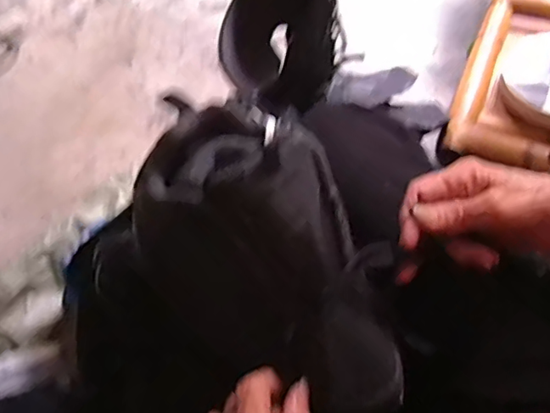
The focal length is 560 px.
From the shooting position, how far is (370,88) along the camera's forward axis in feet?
2.267

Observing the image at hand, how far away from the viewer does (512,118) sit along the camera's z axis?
30.09 inches

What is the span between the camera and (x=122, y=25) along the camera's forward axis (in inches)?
53.97

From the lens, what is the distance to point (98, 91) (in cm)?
127.5

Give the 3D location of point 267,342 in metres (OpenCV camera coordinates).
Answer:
(-0.002, 0.092, 0.400)

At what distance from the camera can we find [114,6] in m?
1.384

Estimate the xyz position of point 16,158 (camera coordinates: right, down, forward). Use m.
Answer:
(-0.510, -0.105, 1.199)

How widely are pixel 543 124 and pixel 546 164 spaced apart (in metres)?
0.070

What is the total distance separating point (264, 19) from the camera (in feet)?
2.165

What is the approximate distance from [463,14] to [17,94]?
3.344ft

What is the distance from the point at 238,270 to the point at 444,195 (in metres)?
0.154

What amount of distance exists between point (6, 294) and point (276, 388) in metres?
0.669

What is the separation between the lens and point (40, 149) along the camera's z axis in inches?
47.09

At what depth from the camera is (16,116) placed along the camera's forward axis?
1249 millimetres

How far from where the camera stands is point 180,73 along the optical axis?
1.247 meters

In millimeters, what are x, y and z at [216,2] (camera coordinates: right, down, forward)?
(-143, -529, 1422)

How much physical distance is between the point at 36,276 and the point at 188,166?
65.7 cm
